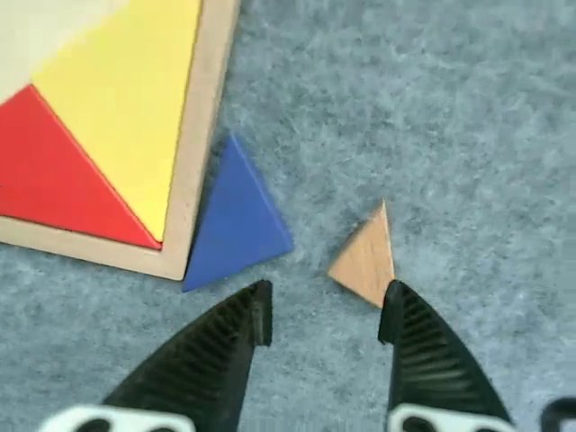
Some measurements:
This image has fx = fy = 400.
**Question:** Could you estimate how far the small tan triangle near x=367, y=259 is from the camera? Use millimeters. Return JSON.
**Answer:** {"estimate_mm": 150}

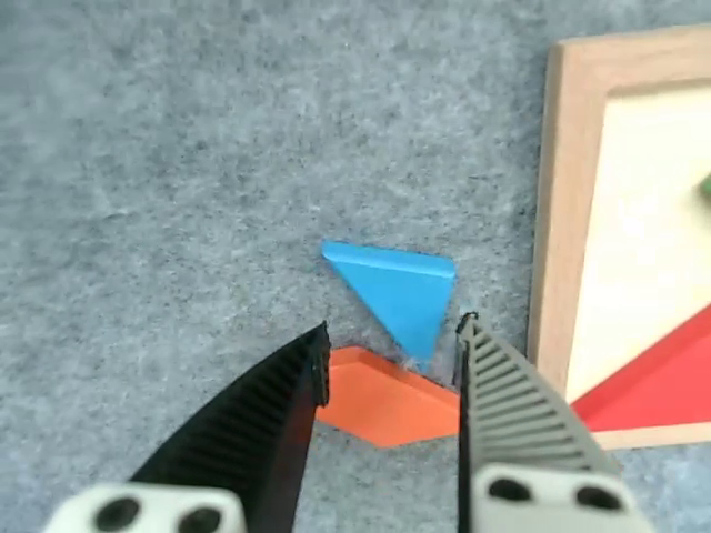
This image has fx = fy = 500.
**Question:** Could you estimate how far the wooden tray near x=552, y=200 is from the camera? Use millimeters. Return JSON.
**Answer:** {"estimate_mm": 116}

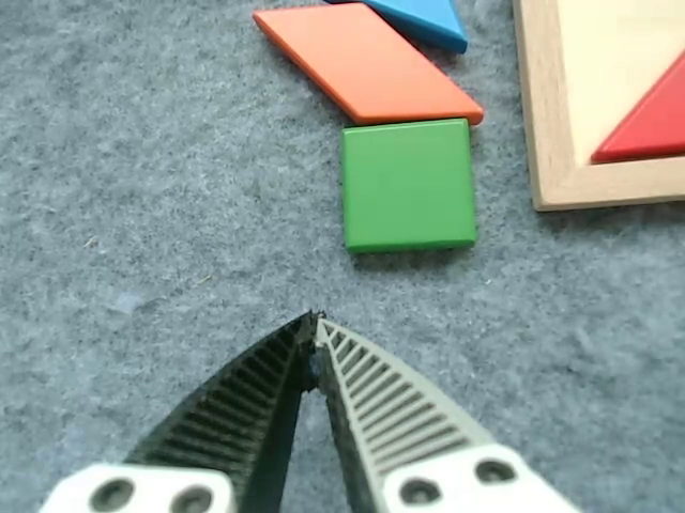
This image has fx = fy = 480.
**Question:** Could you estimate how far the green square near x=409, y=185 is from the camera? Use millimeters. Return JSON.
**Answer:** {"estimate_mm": 130}

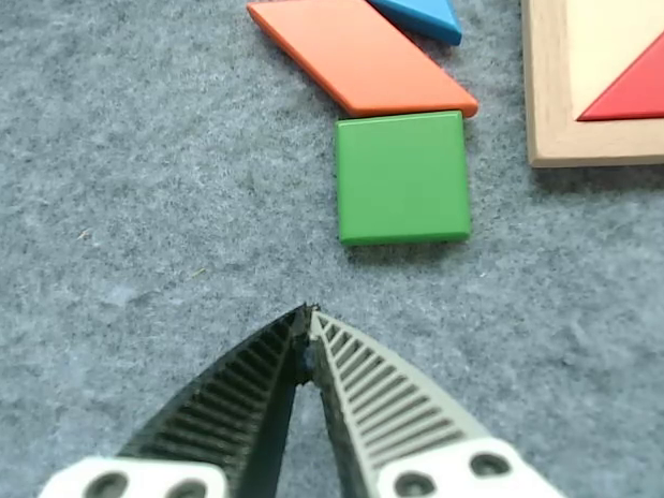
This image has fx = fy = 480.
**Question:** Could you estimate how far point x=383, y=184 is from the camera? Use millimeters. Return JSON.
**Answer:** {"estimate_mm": 130}

